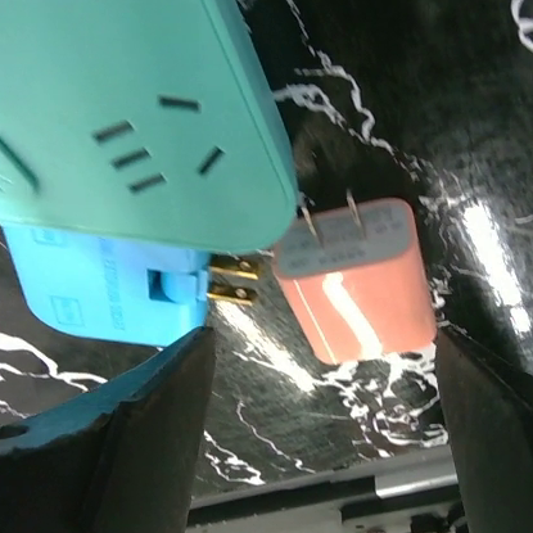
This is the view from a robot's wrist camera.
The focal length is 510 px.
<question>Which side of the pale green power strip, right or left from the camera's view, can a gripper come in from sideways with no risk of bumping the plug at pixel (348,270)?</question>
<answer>left</answer>
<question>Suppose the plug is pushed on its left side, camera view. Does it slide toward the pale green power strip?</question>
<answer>no</answer>
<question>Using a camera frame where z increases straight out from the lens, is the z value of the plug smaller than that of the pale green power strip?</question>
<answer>no</answer>
